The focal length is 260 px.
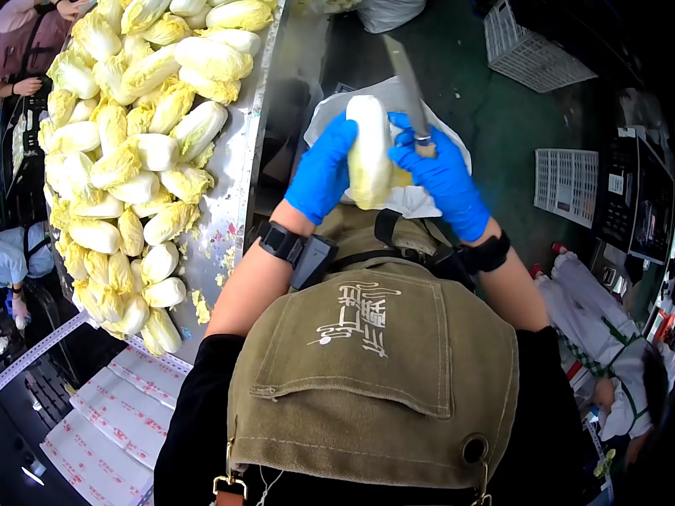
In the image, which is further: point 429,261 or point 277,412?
point 429,261

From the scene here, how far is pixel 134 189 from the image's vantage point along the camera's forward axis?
39.9 centimetres

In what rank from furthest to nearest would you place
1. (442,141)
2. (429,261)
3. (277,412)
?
(429,261)
(442,141)
(277,412)

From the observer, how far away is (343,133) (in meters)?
0.273

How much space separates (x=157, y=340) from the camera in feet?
1.942

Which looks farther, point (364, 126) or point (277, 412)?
point (364, 126)

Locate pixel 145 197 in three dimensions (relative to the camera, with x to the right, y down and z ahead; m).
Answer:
(-0.387, -0.116, 0.413)

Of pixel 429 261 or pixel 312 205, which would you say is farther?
pixel 429 261

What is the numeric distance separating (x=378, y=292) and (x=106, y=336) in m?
1.893

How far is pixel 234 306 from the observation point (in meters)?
0.300

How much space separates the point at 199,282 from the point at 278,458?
0.588 metres

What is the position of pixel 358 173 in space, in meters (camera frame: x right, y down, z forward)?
(0.027, -0.095, 0.301)

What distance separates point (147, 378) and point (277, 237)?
1.232 meters

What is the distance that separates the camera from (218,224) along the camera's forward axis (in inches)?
20.55

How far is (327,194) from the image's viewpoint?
0.302 metres

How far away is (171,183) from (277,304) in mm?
394

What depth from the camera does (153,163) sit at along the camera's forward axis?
1.241 ft

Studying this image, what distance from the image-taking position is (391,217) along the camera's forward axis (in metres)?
0.393

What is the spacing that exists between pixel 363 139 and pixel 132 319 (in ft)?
2.278

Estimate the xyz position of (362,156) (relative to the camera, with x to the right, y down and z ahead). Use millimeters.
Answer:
(31, -112, 286)

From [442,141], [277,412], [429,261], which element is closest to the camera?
[277,412]

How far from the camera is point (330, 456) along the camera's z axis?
9.9 cm

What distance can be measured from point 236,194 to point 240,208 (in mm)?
42
